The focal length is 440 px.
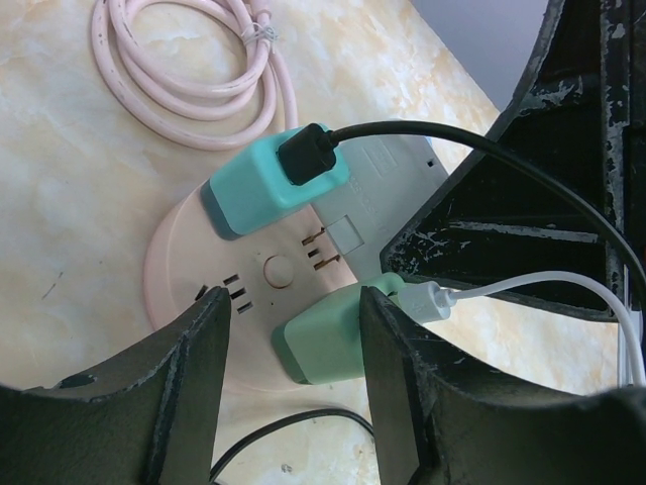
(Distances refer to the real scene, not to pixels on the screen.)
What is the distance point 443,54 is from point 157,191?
1.031ft

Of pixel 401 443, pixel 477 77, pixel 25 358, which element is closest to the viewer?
pixel 401 443

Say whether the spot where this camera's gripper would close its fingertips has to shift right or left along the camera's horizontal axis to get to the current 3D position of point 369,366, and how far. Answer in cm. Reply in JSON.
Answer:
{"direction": "right", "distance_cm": 2.3}

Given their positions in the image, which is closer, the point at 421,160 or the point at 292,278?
the point at 421,160

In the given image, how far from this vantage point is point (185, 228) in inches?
6.78

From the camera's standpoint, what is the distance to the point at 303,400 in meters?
0.214

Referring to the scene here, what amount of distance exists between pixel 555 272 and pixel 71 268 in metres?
0.171

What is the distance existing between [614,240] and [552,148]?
0.030 metres

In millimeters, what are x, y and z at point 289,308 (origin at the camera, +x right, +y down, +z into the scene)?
(-15, 28, 187)

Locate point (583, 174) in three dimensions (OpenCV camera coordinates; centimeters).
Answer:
(7.2, -1.9, 12.5)

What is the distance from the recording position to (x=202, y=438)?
10.1 cm

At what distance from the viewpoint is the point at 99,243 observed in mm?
174

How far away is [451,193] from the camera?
149 mm

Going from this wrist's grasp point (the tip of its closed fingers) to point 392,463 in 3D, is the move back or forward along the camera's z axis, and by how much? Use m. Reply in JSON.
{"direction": "back", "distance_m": 0.051}

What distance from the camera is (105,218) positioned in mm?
179

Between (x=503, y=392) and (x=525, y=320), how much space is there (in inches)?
12.87

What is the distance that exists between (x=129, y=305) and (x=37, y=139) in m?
0.078

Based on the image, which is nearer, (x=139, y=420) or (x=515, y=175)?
(x=139, y=420)

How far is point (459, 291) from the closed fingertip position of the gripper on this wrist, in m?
0.056

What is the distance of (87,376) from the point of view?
0.244ft

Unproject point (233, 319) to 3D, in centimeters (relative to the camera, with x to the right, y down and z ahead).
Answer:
(-3.6, 3.1, 17.2)

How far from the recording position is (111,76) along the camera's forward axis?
0.644 ft

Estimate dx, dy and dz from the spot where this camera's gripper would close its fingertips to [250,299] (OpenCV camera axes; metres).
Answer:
(-0.020, 0.004, 0.029)

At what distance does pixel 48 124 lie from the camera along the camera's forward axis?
174 mm

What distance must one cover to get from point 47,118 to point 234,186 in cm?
9.3

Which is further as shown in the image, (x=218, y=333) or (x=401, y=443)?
(x=218, y=333)

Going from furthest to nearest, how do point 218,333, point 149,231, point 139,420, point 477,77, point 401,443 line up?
point 477,77 → point 149,231 → point 218,333 → point 401,443 → point 139,420
